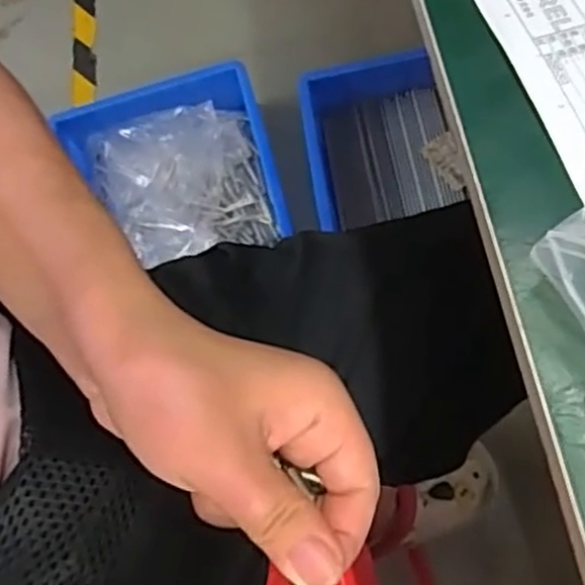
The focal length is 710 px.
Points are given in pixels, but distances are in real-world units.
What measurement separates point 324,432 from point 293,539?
0.03 m

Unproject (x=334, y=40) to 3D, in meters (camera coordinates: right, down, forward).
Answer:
(0.078, -0.471, 1.270)

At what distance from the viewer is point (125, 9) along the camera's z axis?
4.480 ft

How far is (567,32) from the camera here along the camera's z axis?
24.8 cm

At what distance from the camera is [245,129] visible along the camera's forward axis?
3.579 ft

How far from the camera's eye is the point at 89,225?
0.27 m

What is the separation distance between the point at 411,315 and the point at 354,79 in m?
0.61

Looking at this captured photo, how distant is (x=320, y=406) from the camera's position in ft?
0.83

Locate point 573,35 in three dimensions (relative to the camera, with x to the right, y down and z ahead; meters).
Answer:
(0.107, -0.098, 0.247)

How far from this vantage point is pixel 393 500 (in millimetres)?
676

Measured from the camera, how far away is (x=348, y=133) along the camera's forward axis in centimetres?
107.1

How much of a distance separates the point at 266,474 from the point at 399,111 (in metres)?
0.87

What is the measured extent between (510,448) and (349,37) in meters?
0.79

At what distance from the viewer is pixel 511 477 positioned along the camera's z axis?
2.733 feet

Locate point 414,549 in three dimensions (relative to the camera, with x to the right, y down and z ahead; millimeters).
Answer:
(126, 249, 746)

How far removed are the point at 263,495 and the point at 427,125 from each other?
87.0 cm

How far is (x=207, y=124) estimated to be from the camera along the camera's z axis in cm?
105.1

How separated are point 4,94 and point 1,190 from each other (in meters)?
0.05
